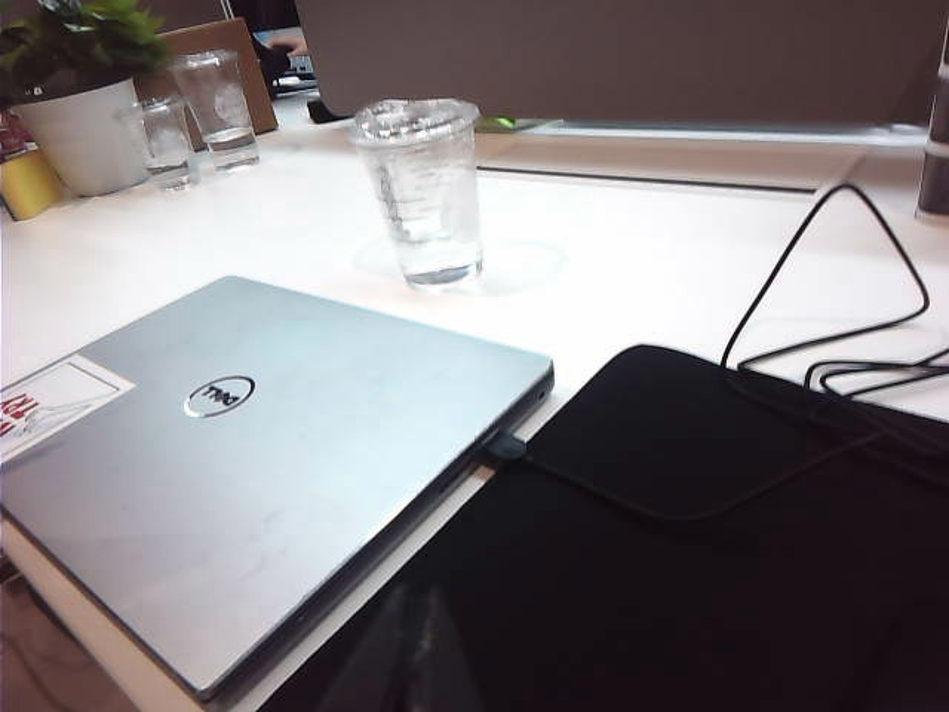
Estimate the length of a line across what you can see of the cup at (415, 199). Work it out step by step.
Real size ≈ 13.5 cm
Opposite edges: (413, 101), (417, 286)
Size in the image = √((417 − 413)² + (286 − 101)²) = 185 px
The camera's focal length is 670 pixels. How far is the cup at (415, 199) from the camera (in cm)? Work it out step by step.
Depth = focal length × real size / size in the image = 670 × 13.5 / 185 = 48.9 cm
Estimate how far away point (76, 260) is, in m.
0.723
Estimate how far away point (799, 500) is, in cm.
27.3
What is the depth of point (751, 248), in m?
0.493
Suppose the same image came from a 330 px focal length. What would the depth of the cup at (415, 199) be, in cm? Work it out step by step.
Depth = focal length × real size / size in the image = 330 × 13.5 / 185 = 24.1 cm
